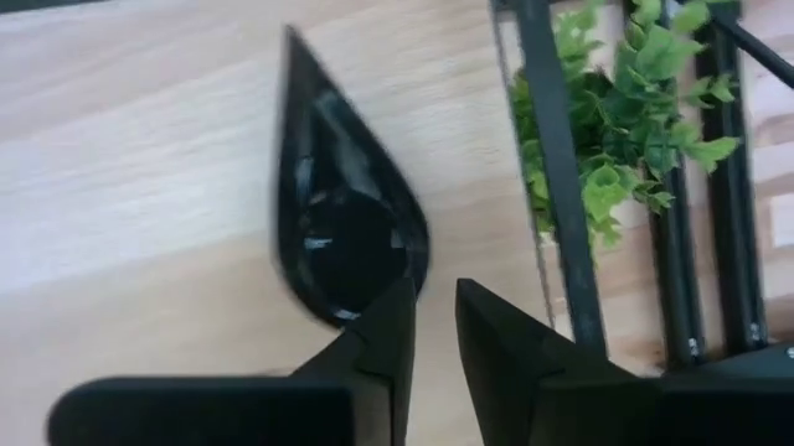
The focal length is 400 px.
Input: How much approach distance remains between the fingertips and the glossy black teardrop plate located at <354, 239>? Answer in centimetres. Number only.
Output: 4.0
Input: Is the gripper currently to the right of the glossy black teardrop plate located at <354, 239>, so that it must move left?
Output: yes
